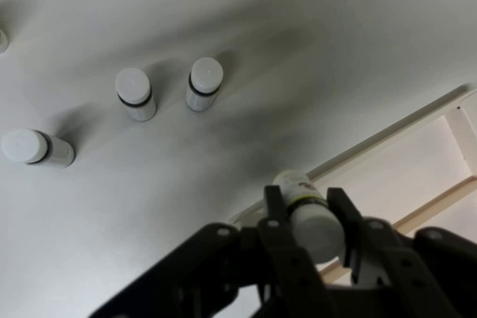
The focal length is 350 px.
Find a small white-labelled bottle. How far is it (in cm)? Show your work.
Position in the image: (32, 147)
Edge pixels: (35, 164), (41, 132)
Size in the image = √((41 − 35)² + (164 − 132)²) = 33 px
Physical size ≈ 2.1 cm
Depth = focal length × physical size / size in the image = 350 × 2.1 / 33 = 22.3 cm
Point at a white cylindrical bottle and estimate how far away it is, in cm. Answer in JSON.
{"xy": [318, 230], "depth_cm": 14.0}
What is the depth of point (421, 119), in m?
0.35
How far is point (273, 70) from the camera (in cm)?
32.8
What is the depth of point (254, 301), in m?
0.32
